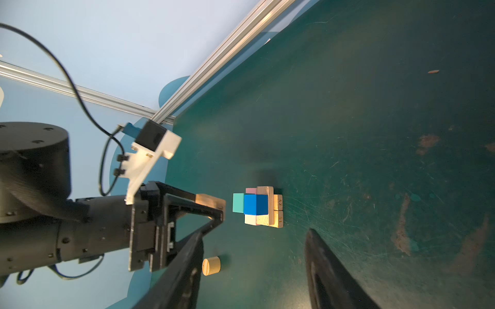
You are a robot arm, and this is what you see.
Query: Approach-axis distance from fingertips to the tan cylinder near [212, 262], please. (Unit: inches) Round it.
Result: 7 inches
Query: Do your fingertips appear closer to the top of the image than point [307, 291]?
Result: yes
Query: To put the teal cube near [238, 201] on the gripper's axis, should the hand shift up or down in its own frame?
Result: down
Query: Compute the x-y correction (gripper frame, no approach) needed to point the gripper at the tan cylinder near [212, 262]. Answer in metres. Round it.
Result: left: 0.08 metres, then down: 0.31 metres
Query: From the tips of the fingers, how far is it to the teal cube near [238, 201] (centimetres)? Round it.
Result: 22 centimetres
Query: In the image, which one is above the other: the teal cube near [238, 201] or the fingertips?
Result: the teal cube near [238, 201]
